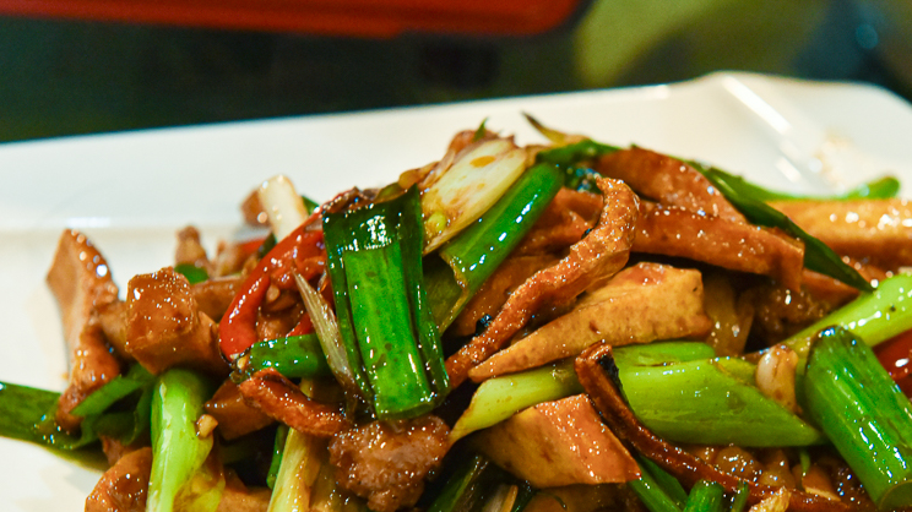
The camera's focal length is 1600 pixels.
(1) How long would a straight line from the sliced tofu piece @ (613, 317) to the stir-fried dish @ (566, 447) be? Round it. Reply in plain English.
Solution: The stir-fried dish @ (566, 447) lies at a distance from the sliced tofu piece @ (613, 317) of about 3 centimetres.
(2) Depth estimate for the sliced tofu piece @ (613, 317), please. Round it. Reply in plain English.
Solution: The depth of the sliced tofu piece @ (613, 317) is 27 centimetres.
(3) Need depth of the stir-fried dish @ (566, 447) from the camera. Round it. Reply in plain English.
Solution: The stir-fried dish @ (566, 447) lies at roughly 26 centimetres from the camera.
